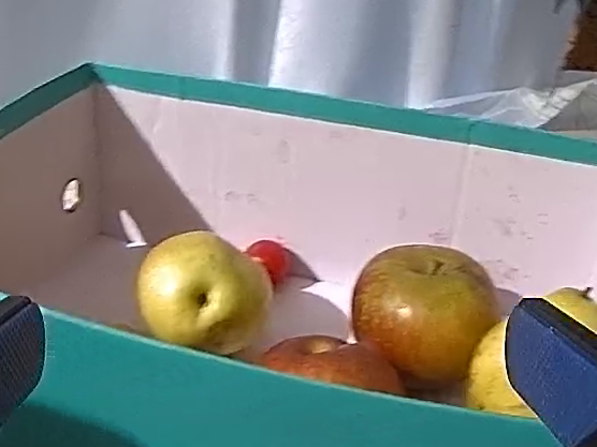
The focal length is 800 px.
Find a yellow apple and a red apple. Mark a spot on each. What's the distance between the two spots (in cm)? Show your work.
Yellow apple: pixel (204, 293), depth: about 34.5 cm
Red apple: pixel (317, 351), depth: about 30.8 cm
Gap in the image plane: about 5.0 cm
Depth gap = 34.5 - 30.8 = 3.7 cm
Straight-line distance = sqrt(gap in the image plane^2 + depth gap^2) = sqrt(5.0^2 + 3.7^2) = 6.2 cm
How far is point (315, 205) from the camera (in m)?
0.425
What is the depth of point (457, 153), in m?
0.392
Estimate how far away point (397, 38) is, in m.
0.644
